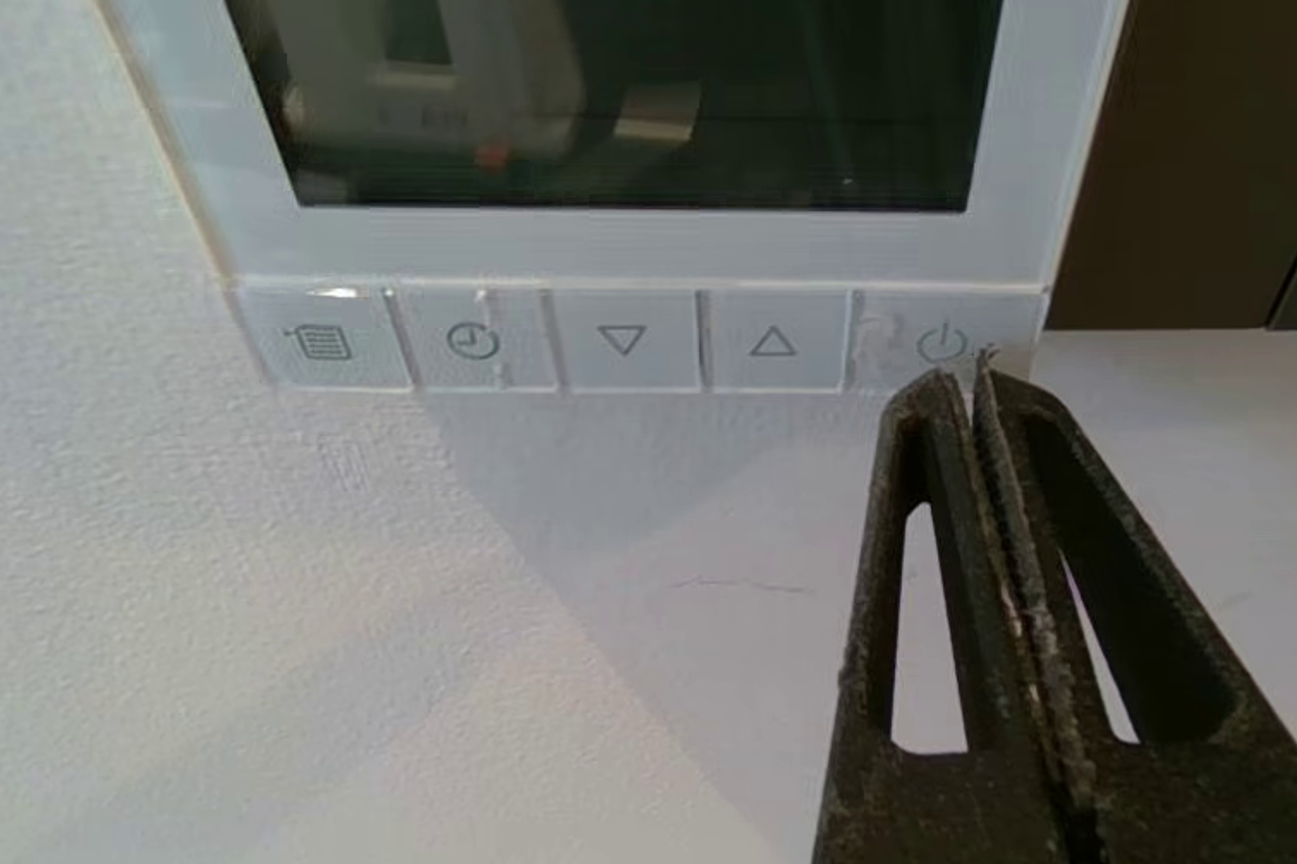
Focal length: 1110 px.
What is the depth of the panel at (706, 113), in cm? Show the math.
Real span ≈ 8.4 cm
Opposite edges: (152, 113), (1098, 113)
Apparent span = 1098 − 152 = 946 px
Depth = focal length × real span ÷ apparent span = 1110 × 8.4 ÷ 946 = 9.9 cm
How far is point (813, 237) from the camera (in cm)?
11.0
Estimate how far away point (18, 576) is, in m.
0.168
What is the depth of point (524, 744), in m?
0.213
